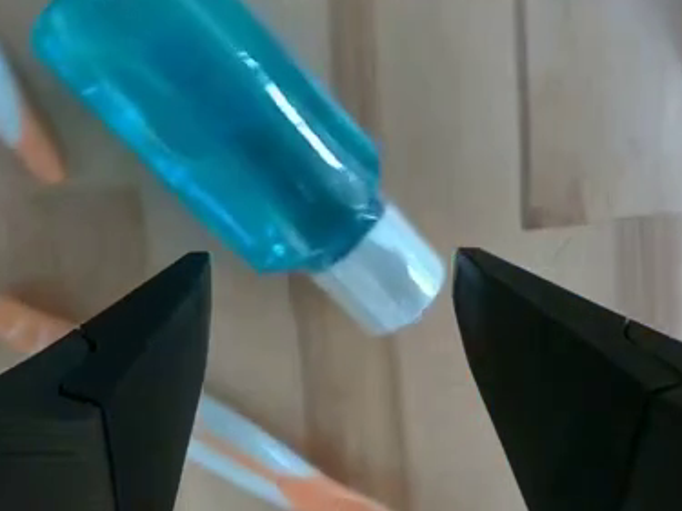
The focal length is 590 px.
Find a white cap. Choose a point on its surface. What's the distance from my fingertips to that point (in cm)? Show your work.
Where the fingertips would meet: at (345, 280), depth ≈ 10.9 cm
White cap: at (386, 275), depth ≈ 11.7 cm
Forward = object depth − fingertip depth = 11.7 − 10.9 = 0.8 cm
Right of the fingertips ≈ 0.9 cm
Down from the fingertips ≈ 0.1 cm
Straight-line distance = √(forward² + right² + down²) = √(0.8² + 0.9² + 0.1²) = 1.2 cm
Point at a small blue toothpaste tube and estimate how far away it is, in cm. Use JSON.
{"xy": [220, 131], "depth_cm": 11.0}
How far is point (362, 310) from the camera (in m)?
0.121
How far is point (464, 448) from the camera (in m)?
0.146
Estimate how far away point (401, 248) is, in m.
0.118
